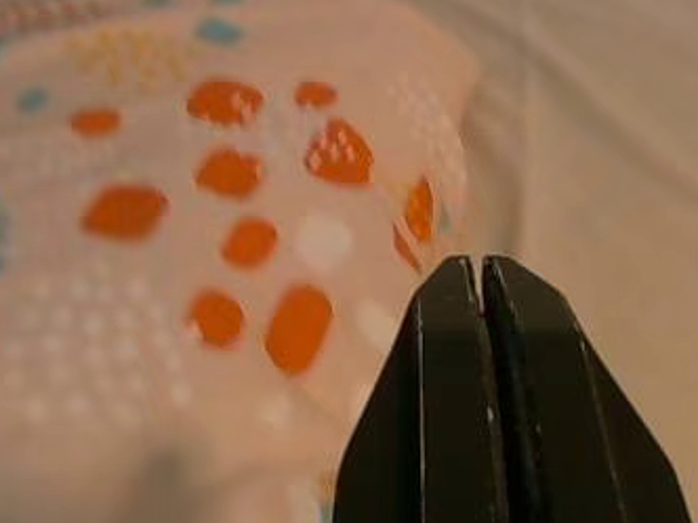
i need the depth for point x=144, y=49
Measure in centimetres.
41.3 centimetres

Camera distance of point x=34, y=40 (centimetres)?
40.5 centimetres

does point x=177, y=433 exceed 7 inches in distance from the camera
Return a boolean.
true

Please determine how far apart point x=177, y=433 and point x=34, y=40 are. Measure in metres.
0.220 metres

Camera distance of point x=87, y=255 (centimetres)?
31.7 centimetres

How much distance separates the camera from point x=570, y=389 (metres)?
0.080 metres

